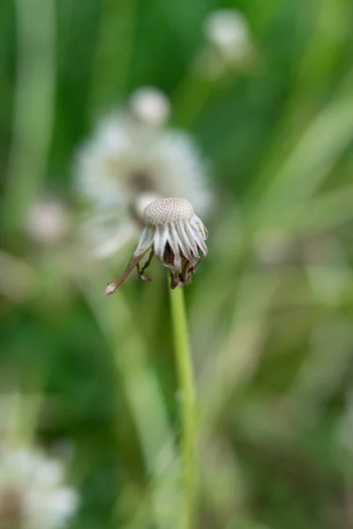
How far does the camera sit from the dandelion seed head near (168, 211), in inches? 7 in.
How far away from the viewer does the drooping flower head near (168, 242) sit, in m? 0.19 m.
